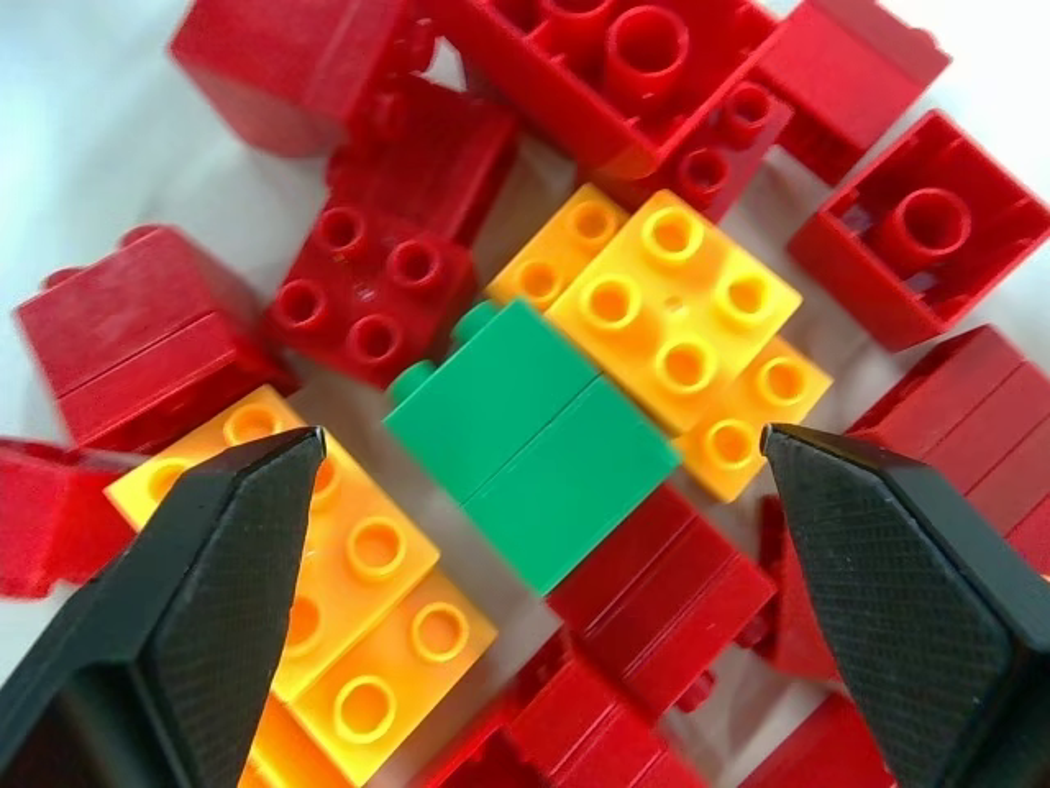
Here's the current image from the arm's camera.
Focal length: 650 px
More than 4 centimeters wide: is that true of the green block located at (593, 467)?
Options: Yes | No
No
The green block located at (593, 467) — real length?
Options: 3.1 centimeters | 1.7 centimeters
3.1 centimeters
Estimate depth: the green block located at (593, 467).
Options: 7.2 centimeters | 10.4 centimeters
10.4 centimeters
